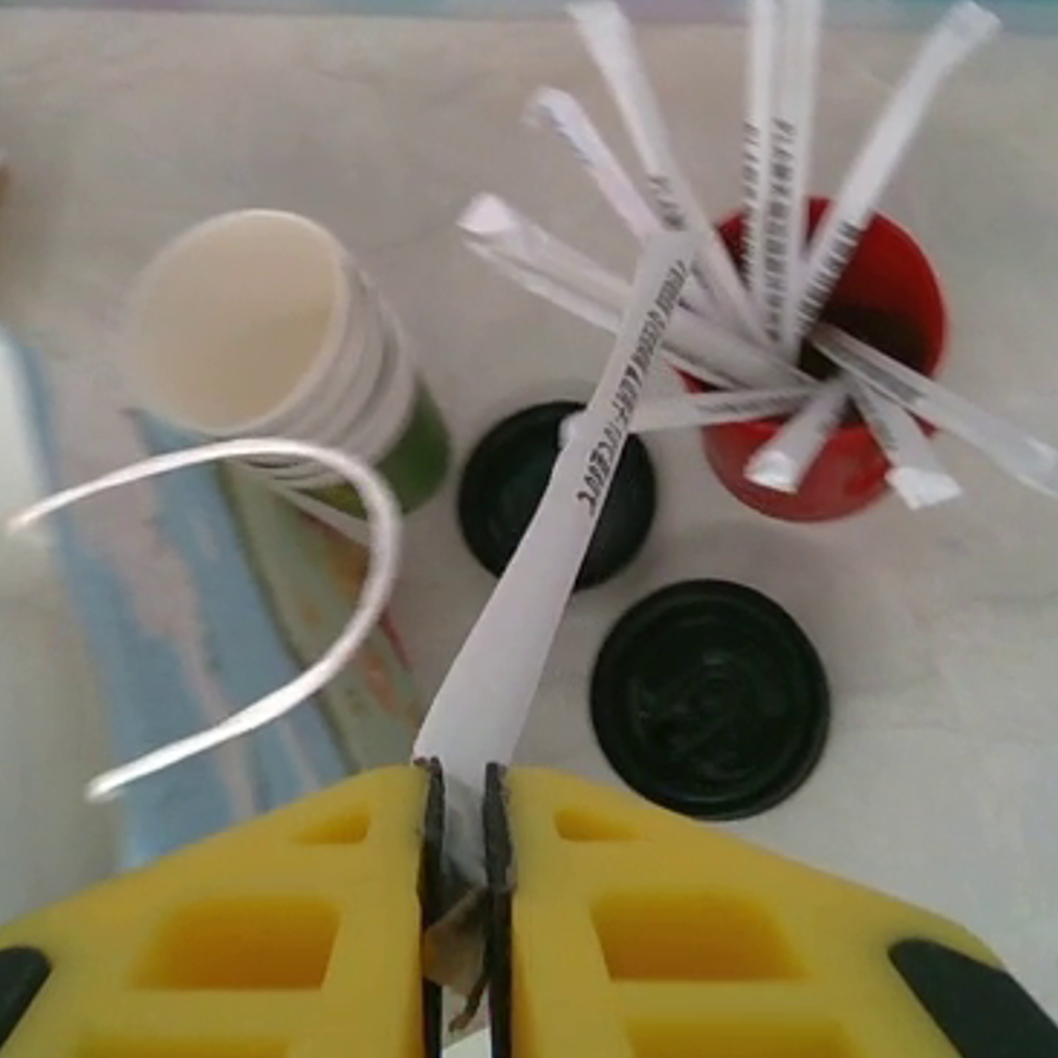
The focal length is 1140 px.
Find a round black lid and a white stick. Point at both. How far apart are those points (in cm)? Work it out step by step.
Round black lid: pixel (706, 695), depth: about 44.5 cm
White stick: pixel (969, 24), depth: about 35.4 cm
Difference in the image plane: about 24.2 cm
Depth difference = 44.5 - 35.4 = 9.1 cm
Total distance = sqrt(difference in the image plane^2 + depth difference^2) = sqrt(24.2^2 + 9.1^2) = 25.9 cm
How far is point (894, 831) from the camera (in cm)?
43.6
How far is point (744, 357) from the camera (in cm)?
42.1
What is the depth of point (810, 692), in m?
0.416
